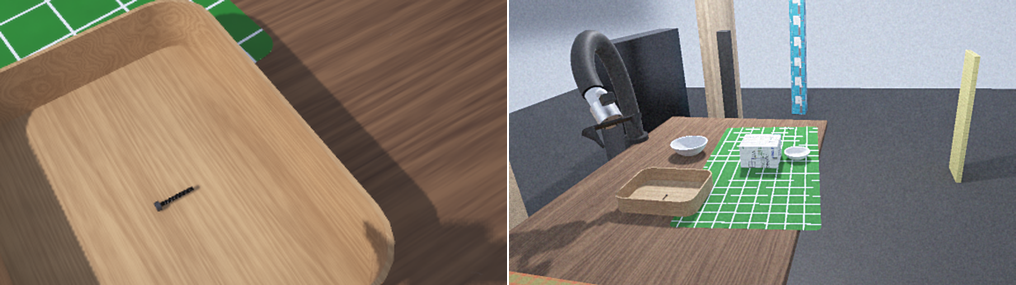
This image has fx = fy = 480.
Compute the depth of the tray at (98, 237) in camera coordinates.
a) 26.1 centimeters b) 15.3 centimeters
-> a) 26.1 centimeters
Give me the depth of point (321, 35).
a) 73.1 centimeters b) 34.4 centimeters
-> b) 34.4 centimeters
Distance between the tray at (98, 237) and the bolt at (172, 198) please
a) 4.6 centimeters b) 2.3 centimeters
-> a) 4.6 centimeters
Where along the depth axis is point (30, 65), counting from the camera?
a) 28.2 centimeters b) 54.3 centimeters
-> a) 28.2 centimeters
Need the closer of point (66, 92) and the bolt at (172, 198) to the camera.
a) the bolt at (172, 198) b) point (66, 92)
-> a) the bolt at (172, 198)
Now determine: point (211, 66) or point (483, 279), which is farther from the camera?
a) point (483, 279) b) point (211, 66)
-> b) point (211, 66)
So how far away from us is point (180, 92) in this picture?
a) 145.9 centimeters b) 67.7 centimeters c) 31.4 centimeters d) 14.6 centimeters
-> c) 31.4 centimeters
